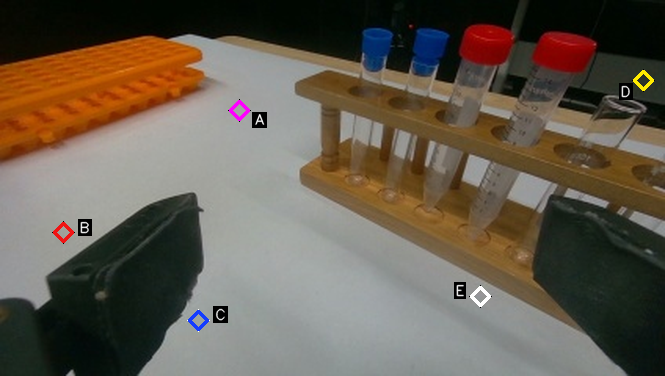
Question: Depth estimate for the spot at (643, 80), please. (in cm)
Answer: About 129.4 centimetres

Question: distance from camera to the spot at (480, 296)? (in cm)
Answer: About 19.4 centimetres

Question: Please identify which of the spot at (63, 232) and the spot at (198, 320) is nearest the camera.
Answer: The spot at (198, 320)

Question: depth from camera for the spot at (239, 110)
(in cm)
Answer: About 38.9 centimetres

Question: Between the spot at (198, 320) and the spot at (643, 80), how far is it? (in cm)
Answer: About 175.4 centimetres

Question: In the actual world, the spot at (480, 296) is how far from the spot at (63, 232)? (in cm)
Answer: About 27.7 centimetres

